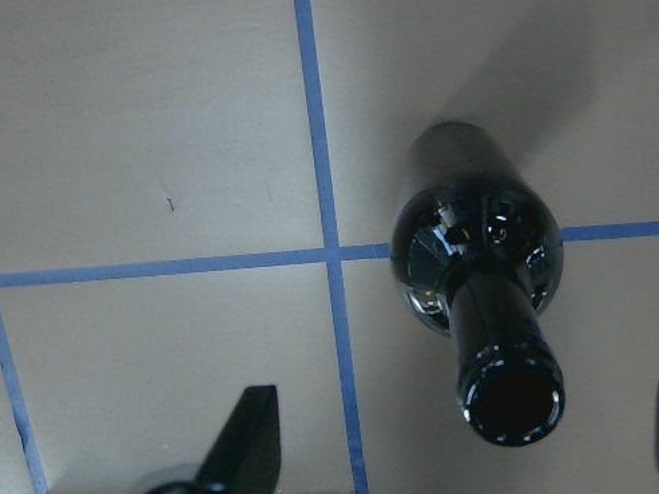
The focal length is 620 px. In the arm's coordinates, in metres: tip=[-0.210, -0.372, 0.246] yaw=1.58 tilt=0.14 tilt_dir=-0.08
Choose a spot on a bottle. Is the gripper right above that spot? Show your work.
Bottle: pixel (475, 243)
Where the gripper would land: (462, 391)
Gap right in the image ≈ 0.009 m
Gap up in the image ≈ 0.014 m
Image right, in the arm's axes = (cos(yaw), sin(yaw)) = (cos(1.58), sin(1.58)) = (-0.009, 1.000)
Image up, in the arm's axes = (-sin(yaw), cos(yaw)) = (-1.000, -0.009)
Move = gap right * image right + gap up * image up = 0.009 * (-0.009, 1.000) + 0.014 * (-1.000, -0.009) = (-0.014, 0.009) m
Goal = tip + move = (-0.210, -0.372) + (-0.014, 0.009) = (-0.224, -0.363) m
Length of the move = sqrt((-0.014)^2 + 0.009^2) = 0.017 m
Lined up (within 0.02 m)? 0.017 < 0.02, so yes
